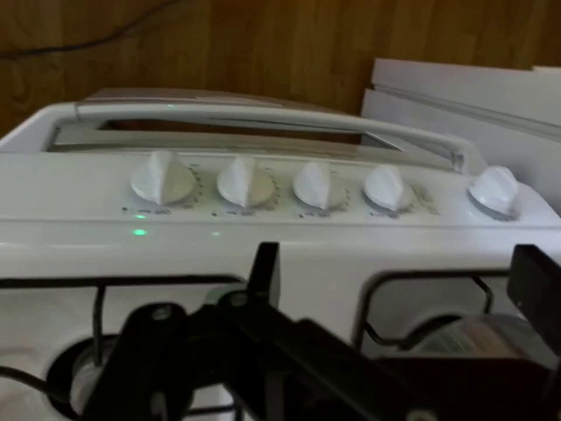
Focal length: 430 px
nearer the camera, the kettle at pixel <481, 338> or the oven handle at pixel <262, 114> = kettle
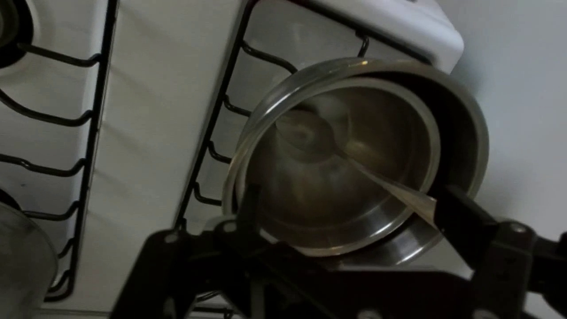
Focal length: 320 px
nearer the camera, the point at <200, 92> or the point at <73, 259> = point at <200, 92>
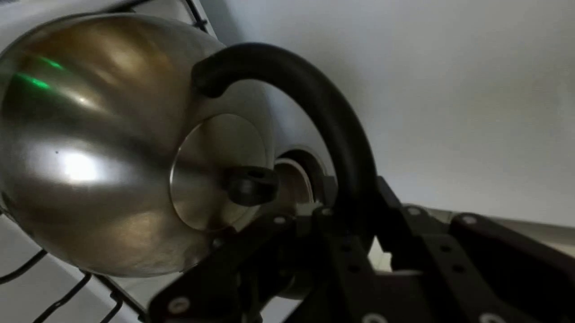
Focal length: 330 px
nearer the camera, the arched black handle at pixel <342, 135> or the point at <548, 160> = arched black handle at pixel <342, 135>
